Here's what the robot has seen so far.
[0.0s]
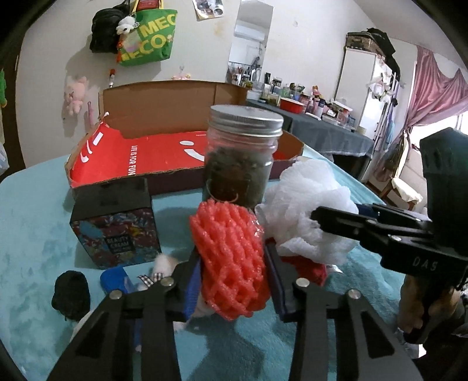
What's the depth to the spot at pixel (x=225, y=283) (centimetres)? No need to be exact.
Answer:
I'd estimate 9 cm.
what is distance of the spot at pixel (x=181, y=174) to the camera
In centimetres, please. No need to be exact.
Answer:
That's 21 cm.
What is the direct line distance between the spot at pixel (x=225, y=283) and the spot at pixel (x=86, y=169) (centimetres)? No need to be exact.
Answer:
My estimate is 26 cm.
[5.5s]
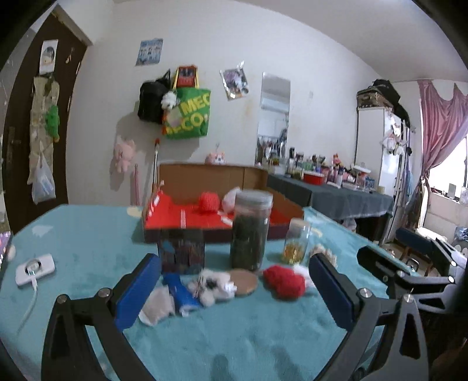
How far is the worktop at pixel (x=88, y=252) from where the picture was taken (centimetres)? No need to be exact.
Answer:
About 25 cm.
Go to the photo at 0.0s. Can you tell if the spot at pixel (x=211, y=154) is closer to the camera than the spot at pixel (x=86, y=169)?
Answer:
yes
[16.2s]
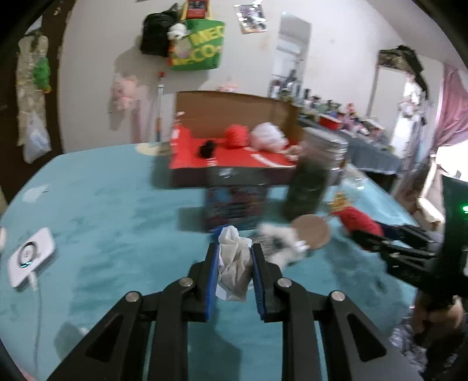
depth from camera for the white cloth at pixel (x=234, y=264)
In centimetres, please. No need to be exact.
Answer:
12 cm, roughly.
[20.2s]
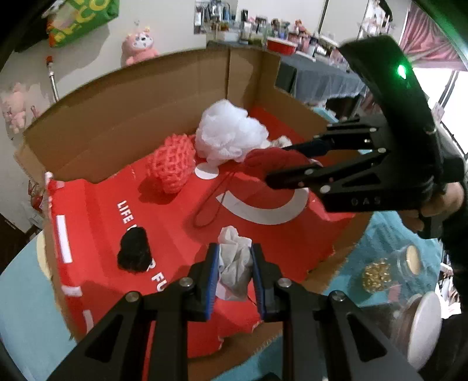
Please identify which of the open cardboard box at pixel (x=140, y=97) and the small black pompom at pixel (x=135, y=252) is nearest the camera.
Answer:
The small black pompom, by the look of it.
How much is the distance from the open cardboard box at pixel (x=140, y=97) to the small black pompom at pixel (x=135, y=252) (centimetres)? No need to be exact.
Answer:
It comes to 17 cm.
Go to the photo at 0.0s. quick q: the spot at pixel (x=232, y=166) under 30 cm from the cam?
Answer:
yes
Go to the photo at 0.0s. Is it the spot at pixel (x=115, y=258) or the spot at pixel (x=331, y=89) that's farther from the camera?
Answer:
That's the spot at pixel (x=331, y=89).
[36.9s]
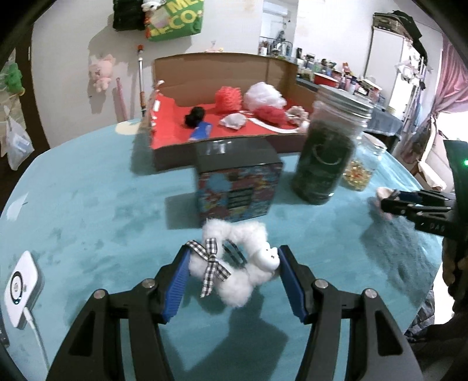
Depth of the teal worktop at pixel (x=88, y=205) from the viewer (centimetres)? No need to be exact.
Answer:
It's 17 cm away.
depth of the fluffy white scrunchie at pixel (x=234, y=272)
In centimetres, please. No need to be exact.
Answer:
10 cm or so.
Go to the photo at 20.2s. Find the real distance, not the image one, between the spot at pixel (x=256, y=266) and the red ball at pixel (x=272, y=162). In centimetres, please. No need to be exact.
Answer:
Estimated: 10 cm.
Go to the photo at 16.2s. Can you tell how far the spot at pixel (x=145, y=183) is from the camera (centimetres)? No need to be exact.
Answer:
Depth: 27 cm.
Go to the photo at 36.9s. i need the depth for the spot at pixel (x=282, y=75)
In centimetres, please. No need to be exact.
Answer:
39 cm.
